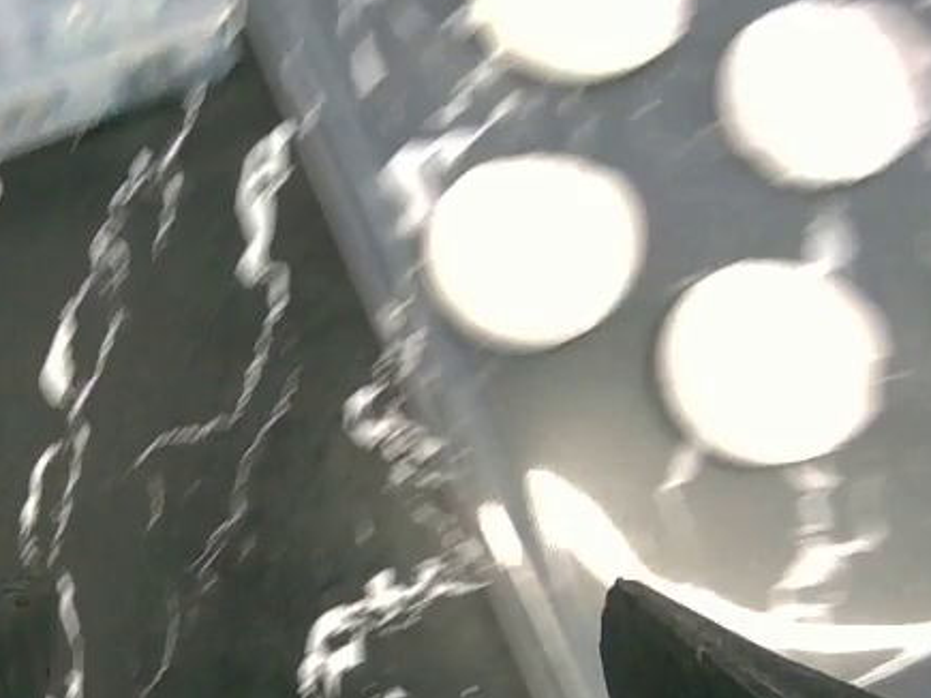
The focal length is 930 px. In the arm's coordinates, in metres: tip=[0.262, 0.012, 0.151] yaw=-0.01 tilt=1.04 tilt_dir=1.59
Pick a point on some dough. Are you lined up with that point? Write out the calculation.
Dough: pixel (773, 341)
Spot straight below the gripper: (348, 618)
Offset right in the picture ≈ 0.126 m
Offset up in the picture ≈ 0.081 m
Picture right, in the arm's axes = (cos(yaw), sin(yaw)) = (cos(-0.01), sin(-0.01)) = (1.000, -0.010)
Picture up, in the arm's axes = (-sin(yaw), cos(yaw)) = (0.010, 1.000)
Move = offset right × picture right + offset up × picture up = 0.126 × (1.000, -0.010) + 0.081 × (0.010, 1.000) = (0.127, 0.080) m
Goal = tip + move = (0.262, 0.012) + (0.127, 0.080) = (0.389, 0.092) m
Length of the move = √(0.127² + 0.080²) = 0.150 m
Lined up (within 0.02 m)? 0.150 ≥ 0.02, so no
